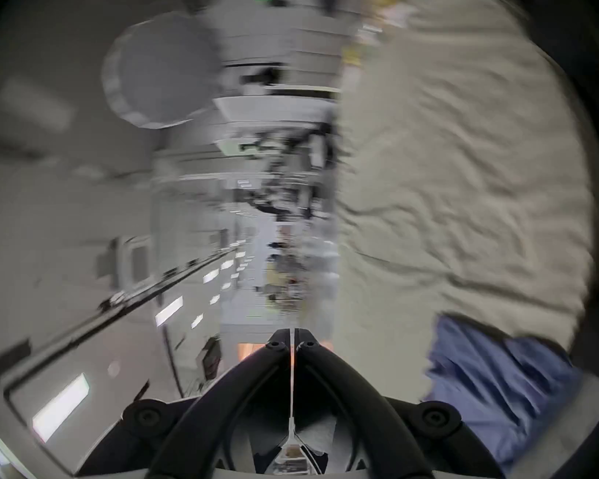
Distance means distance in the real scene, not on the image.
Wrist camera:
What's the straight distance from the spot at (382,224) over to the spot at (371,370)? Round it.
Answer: 56 centimeters
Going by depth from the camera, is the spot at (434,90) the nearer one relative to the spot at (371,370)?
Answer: yes
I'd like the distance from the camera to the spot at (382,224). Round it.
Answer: 62 centimeters
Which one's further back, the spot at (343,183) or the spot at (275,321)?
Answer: the spot at (275,321)
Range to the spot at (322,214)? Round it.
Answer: 367 centimeters
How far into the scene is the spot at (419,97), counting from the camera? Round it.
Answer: 36 centimeters
